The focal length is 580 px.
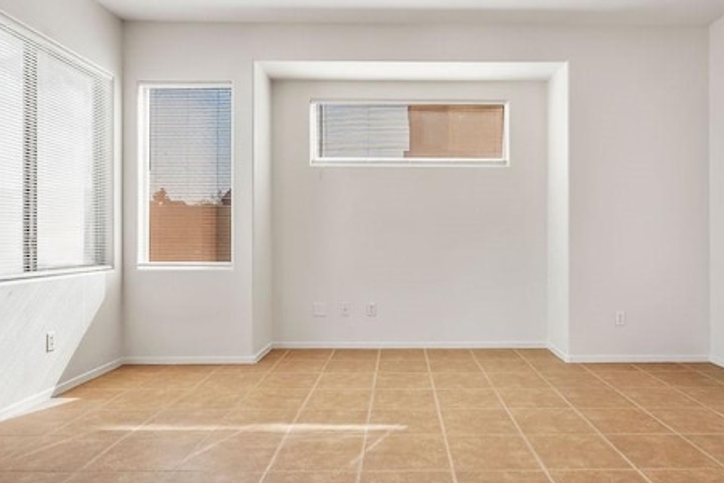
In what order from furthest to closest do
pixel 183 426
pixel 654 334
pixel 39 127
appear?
pixel 654 334
pixel 39 127
pixel 183 426

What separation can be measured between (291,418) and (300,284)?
2.22m

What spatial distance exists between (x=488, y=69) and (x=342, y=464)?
370 cm

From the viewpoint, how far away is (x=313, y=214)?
562 centimetres

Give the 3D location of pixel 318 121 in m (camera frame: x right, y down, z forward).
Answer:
(-0.41, -1.17, 5.70)

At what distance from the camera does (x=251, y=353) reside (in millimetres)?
5022

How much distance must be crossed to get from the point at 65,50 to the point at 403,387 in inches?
133

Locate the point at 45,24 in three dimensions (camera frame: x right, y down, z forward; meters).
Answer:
(-2.09, -1.44, 4.05)

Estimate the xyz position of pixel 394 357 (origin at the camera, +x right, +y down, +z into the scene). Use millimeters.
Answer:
(295, 1032, 5162)

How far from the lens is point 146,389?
428cm

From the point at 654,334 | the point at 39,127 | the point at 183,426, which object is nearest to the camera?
the point at 183,426

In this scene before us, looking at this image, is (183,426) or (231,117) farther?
(231,117)

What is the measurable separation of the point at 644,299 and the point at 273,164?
3611 mm

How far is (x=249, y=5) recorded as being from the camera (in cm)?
466

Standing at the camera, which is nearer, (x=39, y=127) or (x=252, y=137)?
(x=39, y=127)

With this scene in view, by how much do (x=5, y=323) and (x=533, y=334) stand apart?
421cm

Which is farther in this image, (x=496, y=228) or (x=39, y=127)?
(x=496, y=228)

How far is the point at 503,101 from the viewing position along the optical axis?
5.54 meters

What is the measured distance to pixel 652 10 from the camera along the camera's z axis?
14.7 feet

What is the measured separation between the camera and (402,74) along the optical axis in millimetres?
5370

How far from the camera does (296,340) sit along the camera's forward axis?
18.5 ft

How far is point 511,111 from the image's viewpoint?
5.53 m

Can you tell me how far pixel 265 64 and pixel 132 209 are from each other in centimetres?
169
